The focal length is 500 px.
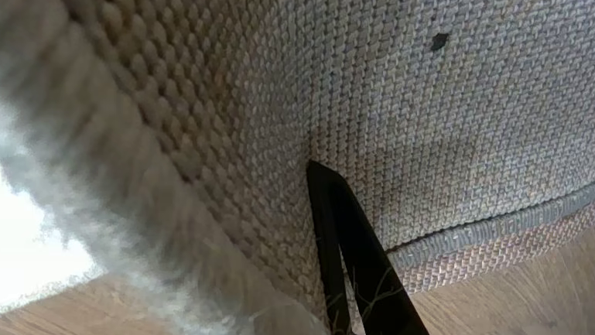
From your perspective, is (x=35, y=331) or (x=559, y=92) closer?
(x=559, y=92)

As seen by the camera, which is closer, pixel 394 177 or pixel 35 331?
pixel 394 177

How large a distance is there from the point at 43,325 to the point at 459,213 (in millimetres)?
590

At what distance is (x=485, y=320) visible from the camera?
0.529m

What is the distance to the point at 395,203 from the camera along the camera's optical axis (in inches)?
6.61

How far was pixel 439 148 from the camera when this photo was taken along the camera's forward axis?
162mm

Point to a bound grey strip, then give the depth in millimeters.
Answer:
(525,219), 192 millimeters

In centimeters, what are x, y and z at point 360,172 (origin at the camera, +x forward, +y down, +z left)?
(15.8, 0.2, -1.9)

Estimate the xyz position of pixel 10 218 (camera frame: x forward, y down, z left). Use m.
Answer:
(0.421, 0.045, 0.254)

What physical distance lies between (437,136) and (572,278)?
0.382 metres

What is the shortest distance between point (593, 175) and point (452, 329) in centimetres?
40.0

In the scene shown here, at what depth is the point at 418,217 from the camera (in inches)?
6.88

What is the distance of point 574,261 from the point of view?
44.8cm

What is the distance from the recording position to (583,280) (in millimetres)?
465

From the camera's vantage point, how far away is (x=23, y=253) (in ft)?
1.513

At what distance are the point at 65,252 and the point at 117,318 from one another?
0.139 m

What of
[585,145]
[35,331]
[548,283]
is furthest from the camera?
[35,331]

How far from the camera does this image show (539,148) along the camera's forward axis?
174 millimetres
